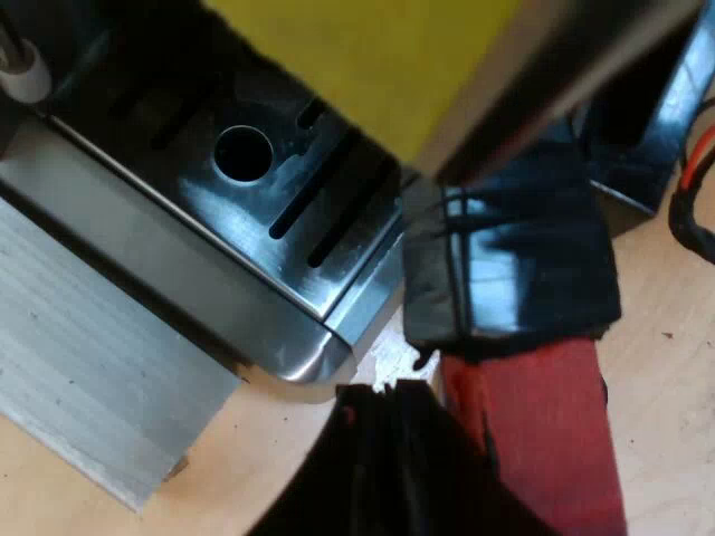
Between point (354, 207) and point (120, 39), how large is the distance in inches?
3.54

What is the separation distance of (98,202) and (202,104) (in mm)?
45

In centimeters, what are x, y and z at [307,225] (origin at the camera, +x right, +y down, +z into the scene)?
(-1.9, -2.0, 22.0)

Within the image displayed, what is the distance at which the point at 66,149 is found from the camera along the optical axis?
0.676ft

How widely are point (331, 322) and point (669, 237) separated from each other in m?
0.191

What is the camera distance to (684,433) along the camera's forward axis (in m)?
0.309

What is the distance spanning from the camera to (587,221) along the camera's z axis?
0.309ft

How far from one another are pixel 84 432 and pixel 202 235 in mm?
68

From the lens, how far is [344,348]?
0.727 ft

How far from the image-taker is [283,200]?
220 millimetres

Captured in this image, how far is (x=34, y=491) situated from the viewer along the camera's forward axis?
0.240 m

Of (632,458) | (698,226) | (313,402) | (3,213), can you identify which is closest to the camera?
(3,213)

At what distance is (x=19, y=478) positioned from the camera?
239 millimetres

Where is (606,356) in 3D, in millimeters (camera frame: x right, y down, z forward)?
(107, 32, 305)

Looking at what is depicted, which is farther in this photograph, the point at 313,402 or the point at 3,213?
the point at 313,402

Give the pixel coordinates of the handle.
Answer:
(521, 279)

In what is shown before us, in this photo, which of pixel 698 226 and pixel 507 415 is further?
pixel 698 226

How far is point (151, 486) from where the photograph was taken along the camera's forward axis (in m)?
0.202
